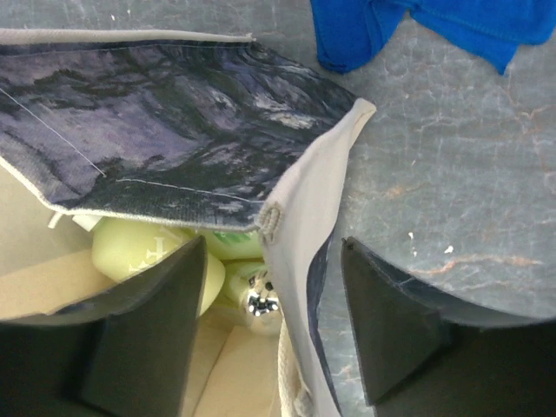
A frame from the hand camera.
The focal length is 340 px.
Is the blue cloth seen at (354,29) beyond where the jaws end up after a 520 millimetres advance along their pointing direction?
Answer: no
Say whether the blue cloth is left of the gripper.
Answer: no
